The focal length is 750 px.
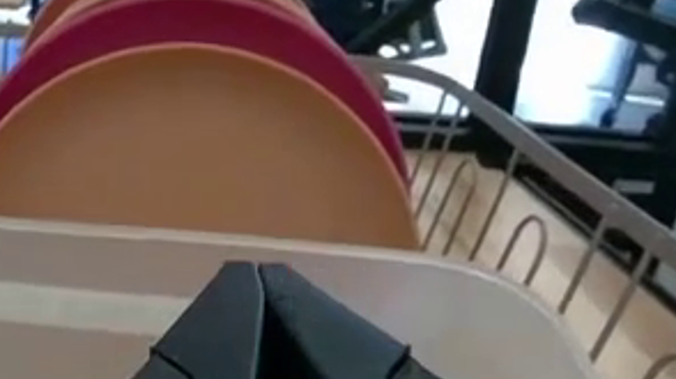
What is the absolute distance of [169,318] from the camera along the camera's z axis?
180 millimetres

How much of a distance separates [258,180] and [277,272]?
0.17 metres

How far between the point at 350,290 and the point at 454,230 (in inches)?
14.40

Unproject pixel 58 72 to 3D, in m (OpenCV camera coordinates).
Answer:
(-0.108, -0.046, 0.274)

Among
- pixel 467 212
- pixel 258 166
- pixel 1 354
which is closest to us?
pixel 1 354

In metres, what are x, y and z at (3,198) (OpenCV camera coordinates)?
(-0.126, 0.004, 0.264)

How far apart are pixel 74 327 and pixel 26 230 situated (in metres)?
0.03

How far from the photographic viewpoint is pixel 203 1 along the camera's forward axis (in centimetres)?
27.0

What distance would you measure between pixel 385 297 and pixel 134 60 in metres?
0.13

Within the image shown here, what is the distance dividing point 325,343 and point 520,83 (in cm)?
78.7

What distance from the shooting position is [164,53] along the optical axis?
25.1cm

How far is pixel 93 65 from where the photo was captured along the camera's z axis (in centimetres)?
25.2

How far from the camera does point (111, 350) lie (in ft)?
0.59

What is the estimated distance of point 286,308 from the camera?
3.46 inches

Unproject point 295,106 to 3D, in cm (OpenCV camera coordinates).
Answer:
(-1.6, -3.0, 26.8)

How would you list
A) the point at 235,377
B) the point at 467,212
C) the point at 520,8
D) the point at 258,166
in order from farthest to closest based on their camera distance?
the point at 520,8 > the point at 467,212 > the point at 258,166 > the point at 235,377

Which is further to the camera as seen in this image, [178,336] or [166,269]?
[166,269]

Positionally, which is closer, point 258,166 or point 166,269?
point 166,269

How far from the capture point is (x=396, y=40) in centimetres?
85.1

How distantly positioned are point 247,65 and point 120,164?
5.9 centimetres

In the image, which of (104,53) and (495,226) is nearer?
(104,53)

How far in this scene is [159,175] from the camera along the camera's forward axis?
27.0cm

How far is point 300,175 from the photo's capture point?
0.28 m
